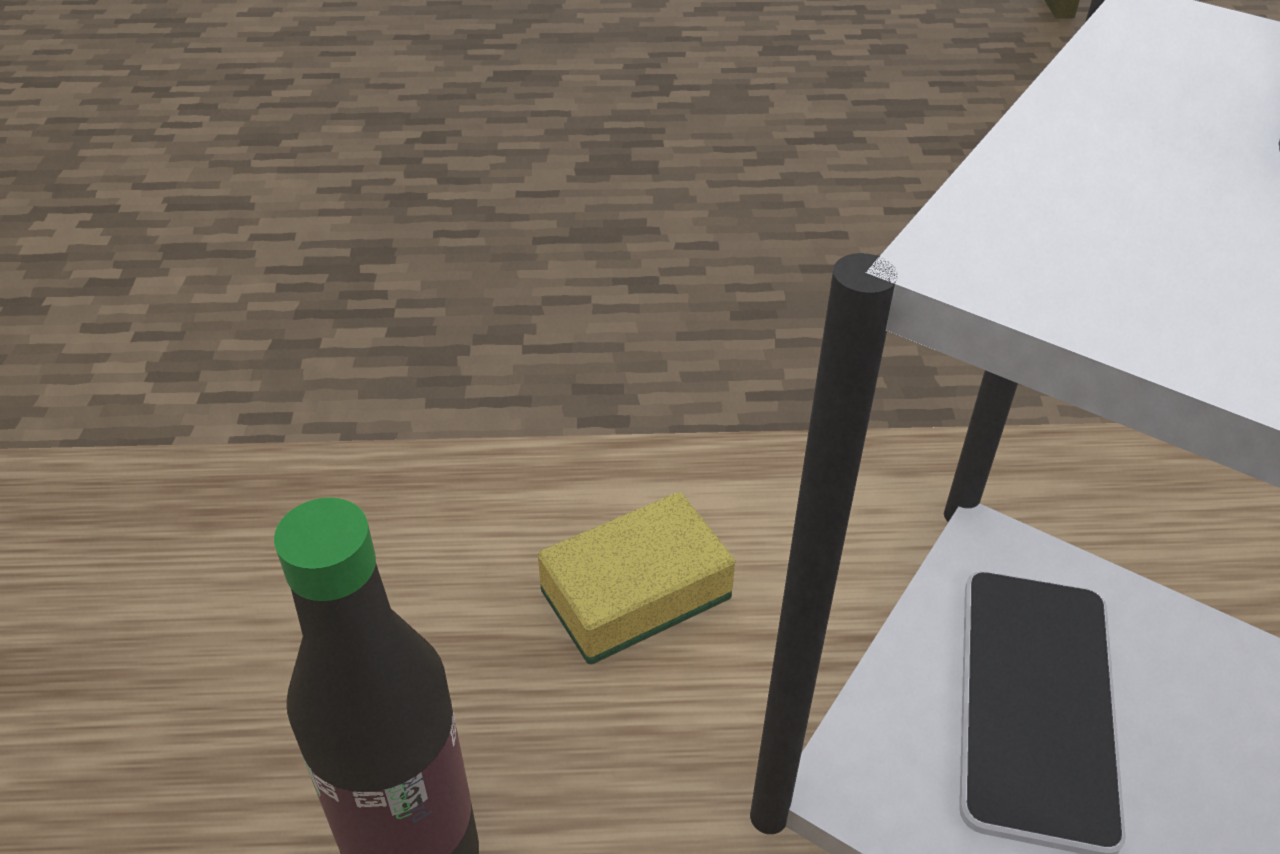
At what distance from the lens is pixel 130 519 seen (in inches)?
26.90

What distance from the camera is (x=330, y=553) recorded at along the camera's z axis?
37.1 centimetres

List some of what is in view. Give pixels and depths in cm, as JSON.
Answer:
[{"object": "sponge", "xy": [635, 576], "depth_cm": 61.3}]

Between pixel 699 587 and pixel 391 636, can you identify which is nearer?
pixel 391 636

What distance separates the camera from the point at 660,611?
614 mm

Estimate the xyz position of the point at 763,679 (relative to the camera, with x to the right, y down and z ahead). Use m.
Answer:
(0.065, 0.132, 0.608)

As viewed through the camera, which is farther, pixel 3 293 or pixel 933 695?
pixel 3 293

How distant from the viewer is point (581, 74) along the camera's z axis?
295.3cm

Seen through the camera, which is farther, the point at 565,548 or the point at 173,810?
the point at 565,548

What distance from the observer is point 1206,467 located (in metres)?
0.718

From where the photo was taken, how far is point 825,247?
2.436m

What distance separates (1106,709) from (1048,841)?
0.080 m

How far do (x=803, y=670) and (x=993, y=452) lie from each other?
244mm

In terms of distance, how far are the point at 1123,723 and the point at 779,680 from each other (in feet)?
0.715

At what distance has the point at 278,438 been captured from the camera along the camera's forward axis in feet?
6.659

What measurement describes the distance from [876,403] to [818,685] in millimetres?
1542

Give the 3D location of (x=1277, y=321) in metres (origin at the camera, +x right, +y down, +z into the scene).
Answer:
(0.171, -0.028, 0.312)

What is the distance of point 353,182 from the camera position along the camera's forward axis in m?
2.599
